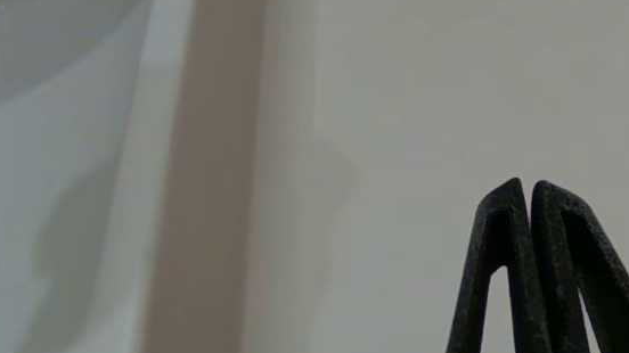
How distant is the point at (x=111, y=140) from the point at (x=196, y=203), in m? Roughly is fine. Use a full sentence.
Answer:
A string stretched from the point at (x=196, y=203) to the point at (x=111, y=140) would measure 0.12 m.
how far away is the point at (x=470, y=183) from the point at (x=150, y=38)
In m, please. Roughly is fine. Use a full sentence.
Answer:
Measured point to point, the point at (x=150, y=38) and the point at (x=470, y=183) are 0.11 m apart.
Work out how far the point at (x=470, y=183) is from the camera's viewpoint. In m, please. Roughly is fine. Use a full sentence.
Answer:
Measured from the camera, the point at (x=470, y=183) is 0.26 m away.
What's the distance from my viewpoint to the point at (x=106, y=311), in m? Roughly is fine. Use a full sentence.
Answer:
The point at (x=106, y=311) sits 0.19 m from the camera.
